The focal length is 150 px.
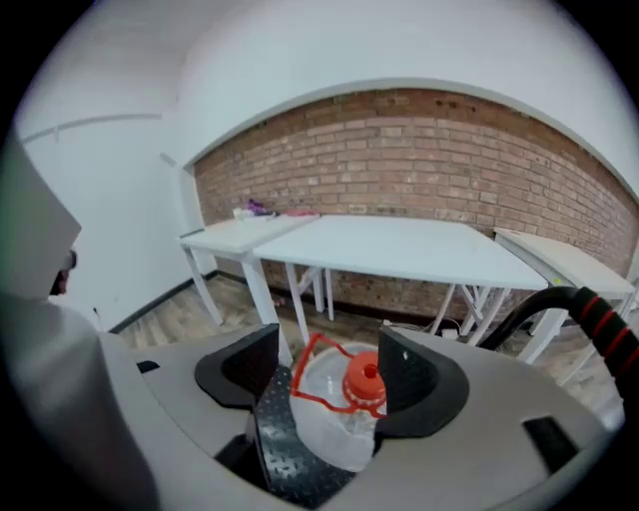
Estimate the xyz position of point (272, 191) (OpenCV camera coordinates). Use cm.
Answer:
(-40.2, -45.6, 99.3)

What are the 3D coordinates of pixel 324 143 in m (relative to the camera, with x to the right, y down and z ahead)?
(-0.019, -0.635, 0.741)

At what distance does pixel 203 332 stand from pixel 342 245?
4.400 ft

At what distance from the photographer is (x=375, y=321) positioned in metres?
1.039

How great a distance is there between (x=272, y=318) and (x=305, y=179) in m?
0.804

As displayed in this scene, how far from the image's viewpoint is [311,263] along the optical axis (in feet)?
1.160

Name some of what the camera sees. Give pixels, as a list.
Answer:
- red cap (365, 380)

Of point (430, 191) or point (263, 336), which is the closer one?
point (263, 336)

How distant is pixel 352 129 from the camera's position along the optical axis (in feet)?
2.163

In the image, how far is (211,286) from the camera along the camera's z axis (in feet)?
4.998

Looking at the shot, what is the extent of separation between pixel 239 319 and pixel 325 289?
2.559 ft

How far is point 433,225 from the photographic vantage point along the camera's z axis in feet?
1.991

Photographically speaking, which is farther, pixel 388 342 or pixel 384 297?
pixel 384 297

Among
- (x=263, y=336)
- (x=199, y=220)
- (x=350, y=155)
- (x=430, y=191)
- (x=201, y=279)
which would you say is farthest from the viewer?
(x=199, y=220)

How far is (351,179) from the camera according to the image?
0.775m

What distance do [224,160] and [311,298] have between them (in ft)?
4.766

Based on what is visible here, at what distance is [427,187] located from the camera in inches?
25.29

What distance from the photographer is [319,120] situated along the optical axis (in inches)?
27.31
